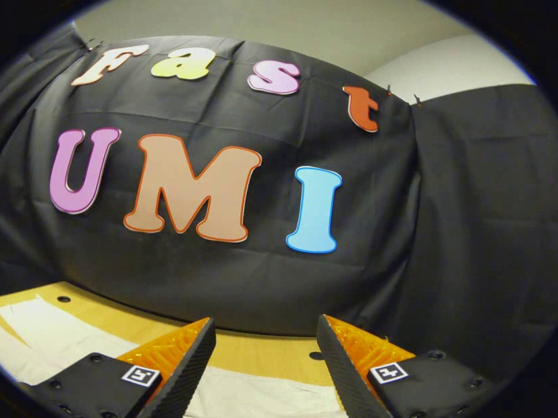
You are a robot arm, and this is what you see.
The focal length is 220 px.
### From where this photo was taken, how far away is the point at (196, 90)?
A. 46.4 in
B. 24.8 in
C. 13.3 in
B. 24.8 in

### is the point at (402, 355) closer than 7 in to the camera
A. No
B. Yes
B. Yes

### What's the straight distance from the point at (435, 300) over to the point at (144, 295)?
A. 42.6 in
B. 24.0 in
C. 75.6 in
A. 42.6 in

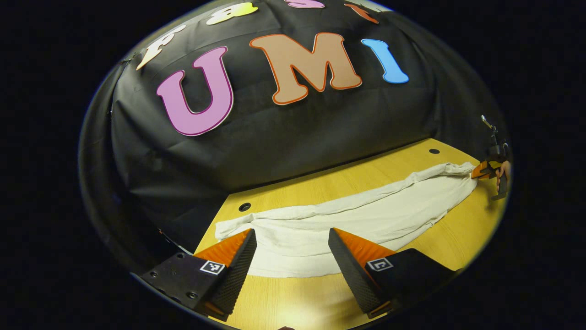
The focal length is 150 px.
### From where this photo was taken, how far away is the cuffs near (238, 228)?
A. 15.9 in
B. 46.0 in
C. 9.4 in
D. 27.1 in
A. 15.9 in

### is the point at (252, 143) closer than 9 in to the camera
A. No
B. Yes
A. No

### What's the straight distance from the cuffs near (238, 228) over to the point at (245, 113)?
A. 15.6 in
B. 4.0 in
C. 7.9 in
A. 15.6 in

